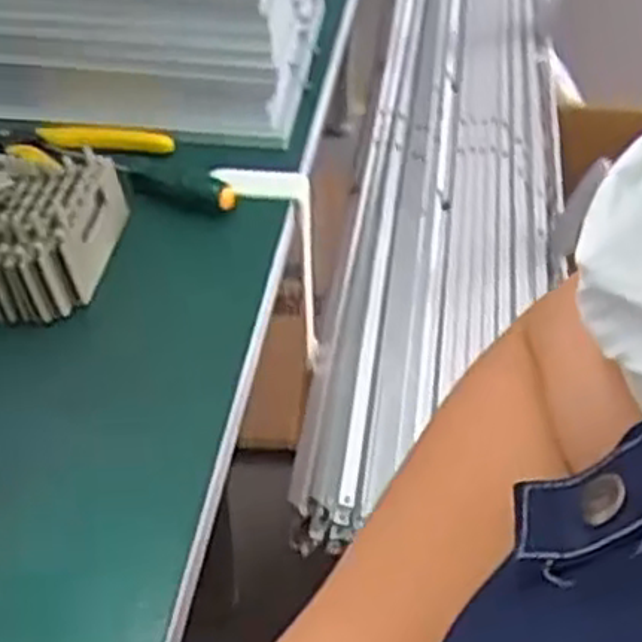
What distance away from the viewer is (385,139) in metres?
0.901

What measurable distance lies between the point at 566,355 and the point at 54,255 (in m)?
0.264

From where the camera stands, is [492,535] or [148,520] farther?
[148,520]

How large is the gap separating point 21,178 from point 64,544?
208 mm

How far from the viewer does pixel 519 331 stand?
1.292 feet

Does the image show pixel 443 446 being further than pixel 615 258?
Yes

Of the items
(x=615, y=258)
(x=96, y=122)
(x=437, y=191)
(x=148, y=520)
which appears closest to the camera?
(x=615, y=258)

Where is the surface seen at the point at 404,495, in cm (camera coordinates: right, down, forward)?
(3.1, 6.6, 37.5)

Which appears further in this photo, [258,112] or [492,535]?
[258,112]

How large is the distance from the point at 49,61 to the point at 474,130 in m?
0.449

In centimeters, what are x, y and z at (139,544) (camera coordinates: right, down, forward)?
(-10.9, 13.4, 59.0)

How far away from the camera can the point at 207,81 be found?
2.043 ft

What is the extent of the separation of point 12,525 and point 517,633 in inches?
15.05

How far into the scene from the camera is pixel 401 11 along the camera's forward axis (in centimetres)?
103.8

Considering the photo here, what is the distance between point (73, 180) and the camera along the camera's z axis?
0.528 meters

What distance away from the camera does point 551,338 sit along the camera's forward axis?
38.8cm

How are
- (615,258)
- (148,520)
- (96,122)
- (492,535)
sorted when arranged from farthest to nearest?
1. (96,122)
2. (148,520)
3. (492,535)
4. (615,258)

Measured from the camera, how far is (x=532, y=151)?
92.2 centimetres

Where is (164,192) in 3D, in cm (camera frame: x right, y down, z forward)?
(-8.9, -7.3, 57.4)

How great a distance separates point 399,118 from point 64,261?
49.8cm

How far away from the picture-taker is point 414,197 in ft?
2.731

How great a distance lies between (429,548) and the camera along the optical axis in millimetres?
372

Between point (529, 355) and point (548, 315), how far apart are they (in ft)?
0.058
